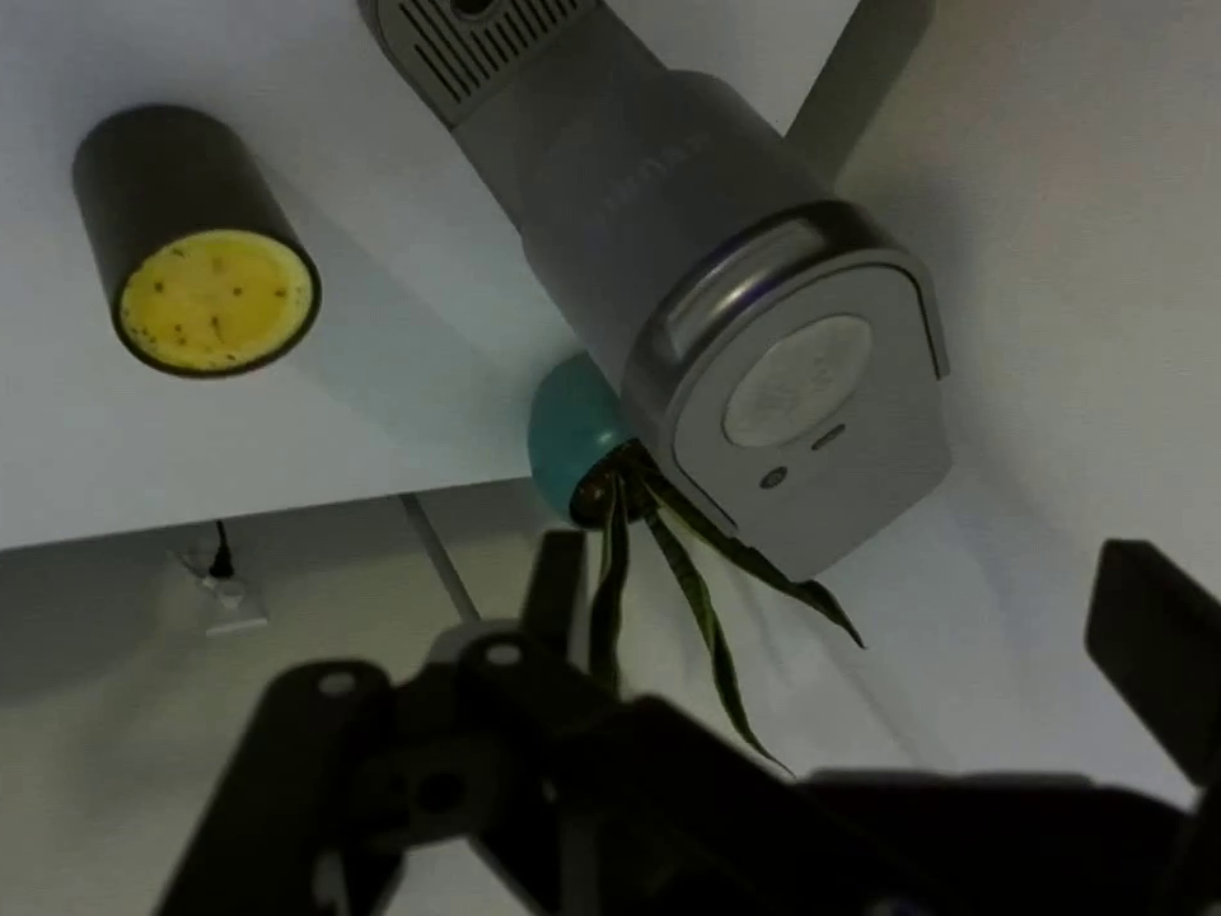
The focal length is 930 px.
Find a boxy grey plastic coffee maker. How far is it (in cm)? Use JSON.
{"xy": [744, 300], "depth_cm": 31.0}
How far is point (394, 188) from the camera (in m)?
0.56
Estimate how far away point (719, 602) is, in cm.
116.7
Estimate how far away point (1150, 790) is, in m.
0.76
